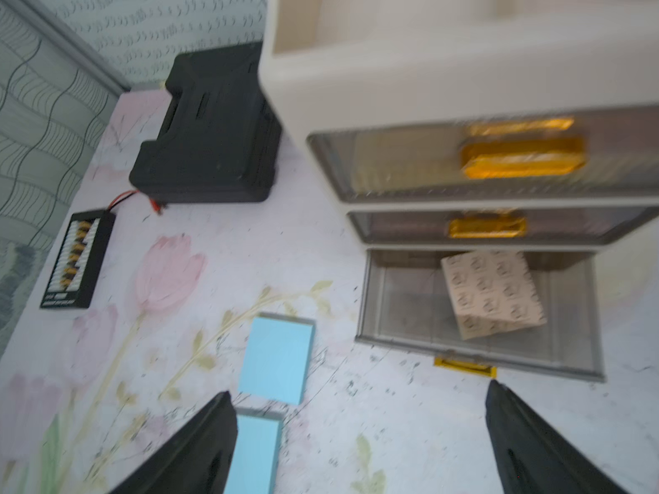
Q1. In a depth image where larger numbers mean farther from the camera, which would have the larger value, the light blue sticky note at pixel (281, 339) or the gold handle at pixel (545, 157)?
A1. the light blue sticky note

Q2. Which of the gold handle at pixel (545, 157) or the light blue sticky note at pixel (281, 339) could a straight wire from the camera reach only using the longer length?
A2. the light blue sticky note

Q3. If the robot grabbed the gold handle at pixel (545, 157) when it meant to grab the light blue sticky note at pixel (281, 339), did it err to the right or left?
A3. right

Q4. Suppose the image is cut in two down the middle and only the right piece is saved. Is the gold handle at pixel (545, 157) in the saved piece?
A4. yes

